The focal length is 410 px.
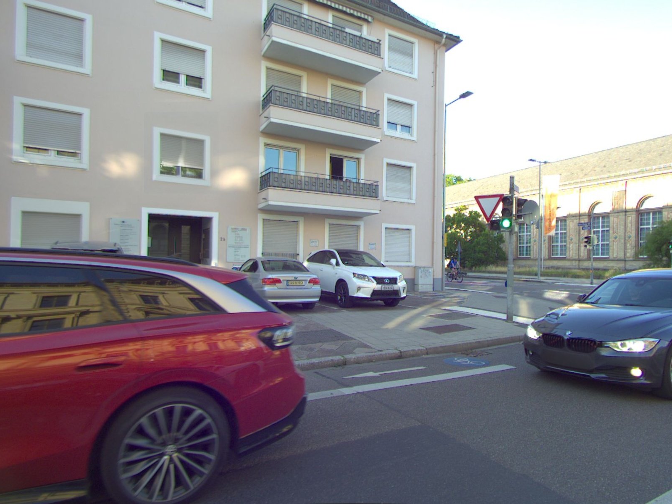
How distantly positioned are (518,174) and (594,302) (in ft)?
188

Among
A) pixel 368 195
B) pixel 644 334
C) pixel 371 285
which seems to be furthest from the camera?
pixel 368 195

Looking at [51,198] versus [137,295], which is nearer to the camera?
[137,295]

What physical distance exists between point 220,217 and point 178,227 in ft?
7.40

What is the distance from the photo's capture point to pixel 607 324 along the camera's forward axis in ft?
16.1

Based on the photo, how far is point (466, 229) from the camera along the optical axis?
54.5 m

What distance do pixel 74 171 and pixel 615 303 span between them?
13.8 m

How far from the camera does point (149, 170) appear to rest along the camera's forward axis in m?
13.4

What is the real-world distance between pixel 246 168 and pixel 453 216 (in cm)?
4357

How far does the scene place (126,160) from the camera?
1310 cm

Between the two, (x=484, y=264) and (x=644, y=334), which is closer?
(x=644, y=334)

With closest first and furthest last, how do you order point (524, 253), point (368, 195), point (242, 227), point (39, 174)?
point (39, 174) → point (242, 227) → point (368, 195) → point (524, 253)

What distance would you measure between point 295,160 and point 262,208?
2249mm

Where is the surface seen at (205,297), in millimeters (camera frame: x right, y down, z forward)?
(-999, 336, 3244)

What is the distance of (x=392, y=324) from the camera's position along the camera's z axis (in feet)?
29.5

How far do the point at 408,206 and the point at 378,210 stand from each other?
1624 mm

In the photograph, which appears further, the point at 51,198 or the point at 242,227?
the point at 242,227

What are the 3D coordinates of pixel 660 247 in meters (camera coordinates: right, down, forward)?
(26.37, -0.39, 32.22)

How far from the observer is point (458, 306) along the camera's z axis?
11977 millimetres

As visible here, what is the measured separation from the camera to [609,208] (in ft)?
135

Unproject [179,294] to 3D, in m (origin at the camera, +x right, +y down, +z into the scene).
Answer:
(-1.12, 0.29, 3.03)

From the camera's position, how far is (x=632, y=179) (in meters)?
39.3

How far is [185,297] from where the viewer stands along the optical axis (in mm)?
3041
